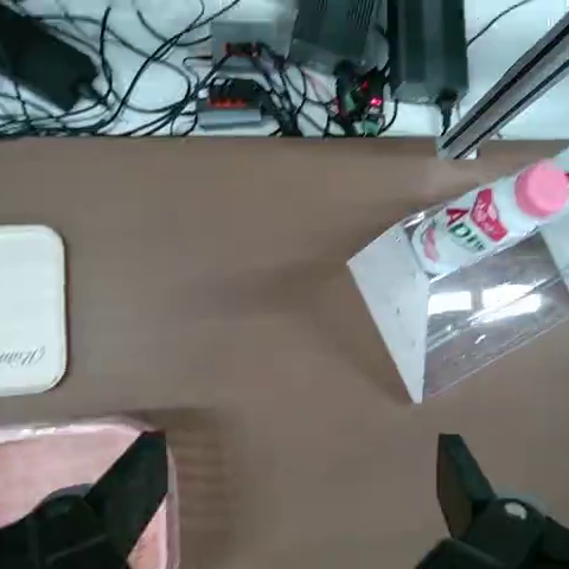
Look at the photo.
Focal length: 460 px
Is the pink cap @ 542,189 to the right or left of the gripper in the image?
=> right
Assuming the camera doesn't move, which way should the bottle @ 478,224 be pushed sideways so it sits in the horizontal centre of the image?
=> left
Would moving the gripper ahead by 410 mm leave its fingertips short of the bottle @ 478,224? (yes/no)
=> no
